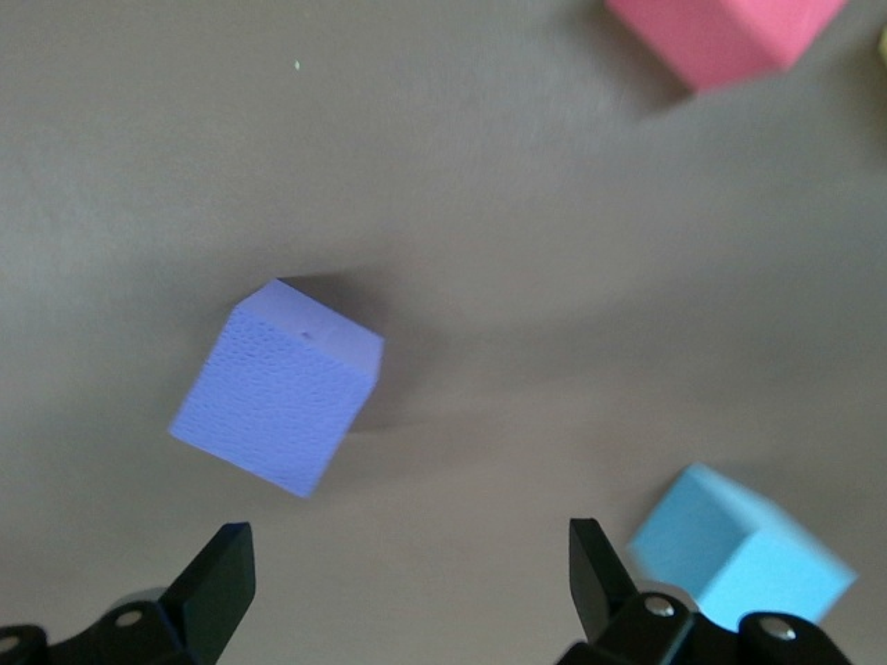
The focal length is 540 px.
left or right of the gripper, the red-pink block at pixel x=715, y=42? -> Right, as far as I can tell.
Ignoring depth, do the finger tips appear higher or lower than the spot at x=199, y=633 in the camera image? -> The finger tips are higher in the camera image.
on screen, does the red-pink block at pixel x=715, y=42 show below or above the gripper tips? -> In the picture, the red-pink block at pixel x=715, y=42 is above the gripper tips.
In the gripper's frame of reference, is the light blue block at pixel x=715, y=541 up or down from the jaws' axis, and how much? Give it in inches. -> Shift 2.0 inches down.
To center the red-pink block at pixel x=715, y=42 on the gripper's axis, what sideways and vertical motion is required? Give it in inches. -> It's 4.5 inches right and 6.5 inches up.
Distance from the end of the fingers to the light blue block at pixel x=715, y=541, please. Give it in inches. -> Distance is 6.8 inches.
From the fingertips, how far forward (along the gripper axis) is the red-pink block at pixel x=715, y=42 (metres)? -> 0.056 metres along the approach axis.
